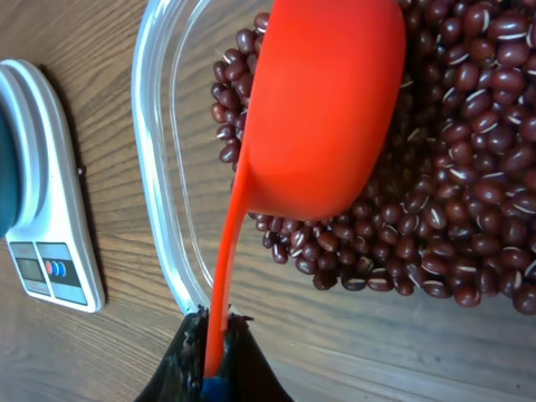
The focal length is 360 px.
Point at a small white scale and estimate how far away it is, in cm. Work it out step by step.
Location: (49, 236)
Edge pixels: (11, 60), (63, 305)
Apparent span = √((63 - 11)² + (305 - 60)²) = 250 px
Physical span ≈ 21.3 cm
Distance from the camera = focal length · physical span / apparent span = 360 · 21.3 / 250 = 30.7 cm
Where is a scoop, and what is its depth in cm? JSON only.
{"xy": [332, 56], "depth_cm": 8.9}
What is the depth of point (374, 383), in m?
0.154
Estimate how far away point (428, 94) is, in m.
0.103
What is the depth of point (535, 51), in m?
0.083
